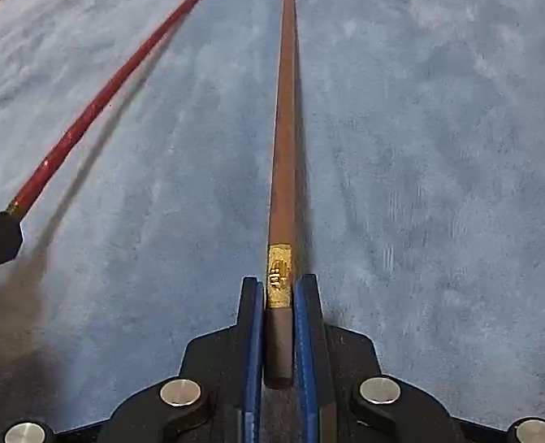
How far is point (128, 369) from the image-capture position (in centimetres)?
15.3

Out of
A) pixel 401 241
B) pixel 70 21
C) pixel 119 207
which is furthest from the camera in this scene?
pixel 70 21

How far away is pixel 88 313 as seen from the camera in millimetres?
170

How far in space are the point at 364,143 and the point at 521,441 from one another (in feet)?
0.421

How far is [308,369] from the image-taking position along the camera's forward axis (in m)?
0.086

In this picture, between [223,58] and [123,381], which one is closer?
[123,381]

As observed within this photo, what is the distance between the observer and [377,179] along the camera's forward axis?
6.52 inches

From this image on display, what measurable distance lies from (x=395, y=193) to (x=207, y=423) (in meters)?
0.107

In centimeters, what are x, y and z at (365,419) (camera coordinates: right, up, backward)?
(1.4, -3.2, -7.5)

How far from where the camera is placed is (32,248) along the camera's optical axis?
198 millimetres

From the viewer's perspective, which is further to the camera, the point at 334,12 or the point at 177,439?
the point at 334,12

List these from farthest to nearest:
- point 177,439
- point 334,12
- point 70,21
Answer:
1. point 70,21
2. point 334,12
3. point 177,439

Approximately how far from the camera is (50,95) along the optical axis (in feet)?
0.871

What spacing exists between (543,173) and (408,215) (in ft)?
0.154

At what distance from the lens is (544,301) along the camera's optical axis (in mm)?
124

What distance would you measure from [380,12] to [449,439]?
0.199 m

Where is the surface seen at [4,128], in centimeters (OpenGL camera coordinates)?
(-15.8, 5.2, -26.3)

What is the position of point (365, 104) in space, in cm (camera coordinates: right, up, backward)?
(3.6, 4.4, -18.6)

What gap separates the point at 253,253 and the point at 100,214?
0.073 meters

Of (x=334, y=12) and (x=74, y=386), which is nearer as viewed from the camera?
(x=74, y=386)

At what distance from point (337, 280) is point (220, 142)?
79 mm

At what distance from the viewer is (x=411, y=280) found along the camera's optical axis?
0.465ft

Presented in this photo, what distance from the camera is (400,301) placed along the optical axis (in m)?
0.139
